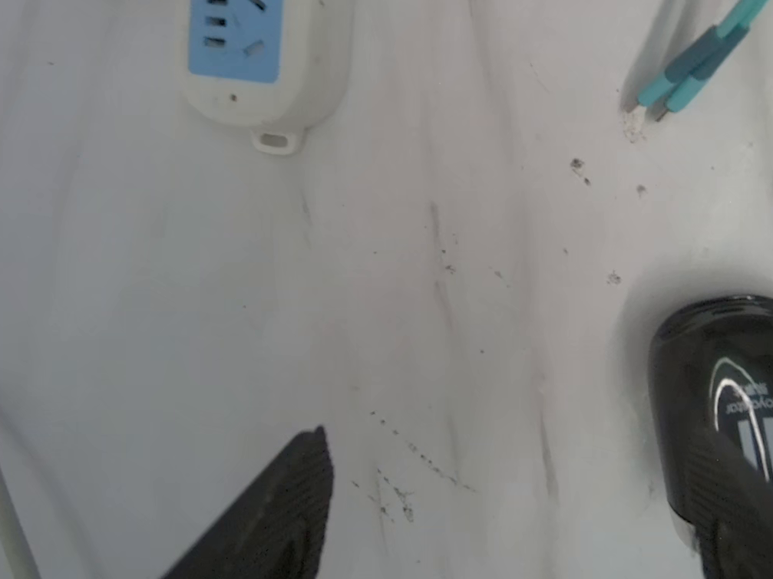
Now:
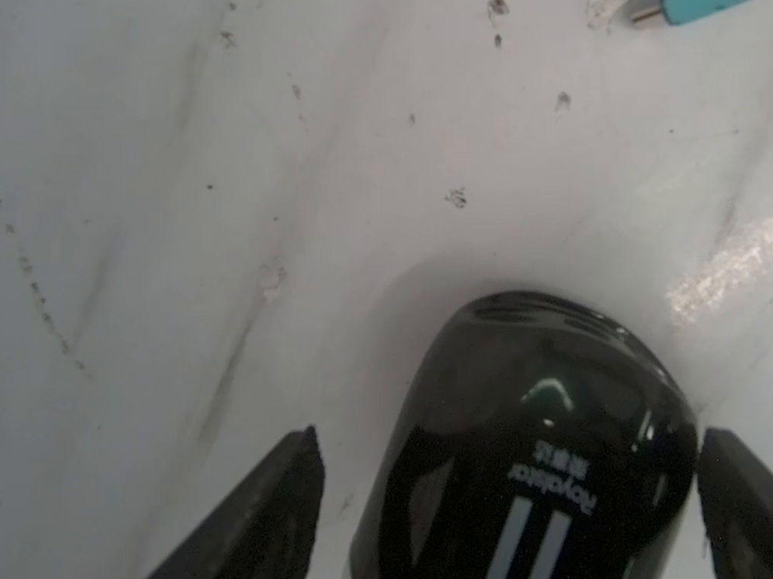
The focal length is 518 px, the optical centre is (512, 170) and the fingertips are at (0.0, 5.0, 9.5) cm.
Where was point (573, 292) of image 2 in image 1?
[710, 292]
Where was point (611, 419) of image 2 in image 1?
[767, 354]
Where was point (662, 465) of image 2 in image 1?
out of view
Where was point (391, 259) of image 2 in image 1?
[597, 334]
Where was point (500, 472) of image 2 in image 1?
[723, 413]
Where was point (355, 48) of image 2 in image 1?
[515, 233]
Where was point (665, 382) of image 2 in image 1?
out of view
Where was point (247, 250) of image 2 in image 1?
[519, 374]
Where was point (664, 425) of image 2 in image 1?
out of view
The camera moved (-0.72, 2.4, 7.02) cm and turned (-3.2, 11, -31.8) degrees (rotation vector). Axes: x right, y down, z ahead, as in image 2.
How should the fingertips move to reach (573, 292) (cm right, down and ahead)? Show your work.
In image 1: (710, 292)
Lens distortion: small, but non-square pixels can throw off triangulation
Depth by eye: about 11.6 cm
Right of the camera = (x - centre x) * depth / focal length = (573 - 512) * 11.6 / 518 = 1.4 cm
Down from the camera = (y - centre y) * depth / focal length = (292 - 170) * 11.6 / 518 = 2.7 cm
Offset = (right, down, depth) - fingertips = (1.4, 2.7, 11.6) - (0.0, 5.0, 9.5) = (1.4, -2.3, 2.1) cm
Between the fingers? no
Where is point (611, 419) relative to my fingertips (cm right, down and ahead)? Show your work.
In image 1: (767, 354)
Lens distortion: small, but non-square pixels can throw off triangulation
Depth by eye: about 8.9 cm
Right of the camera: about 1.7 cm
Down from the camera: about 4.0 cm
Offset = (right, down, depth) - fingertips = (1.7, 4.0, 8.9) - (0.0, 5.0, 9.5) = (1.7, -1.0, -0.6) cm
Between the fingers? maybe
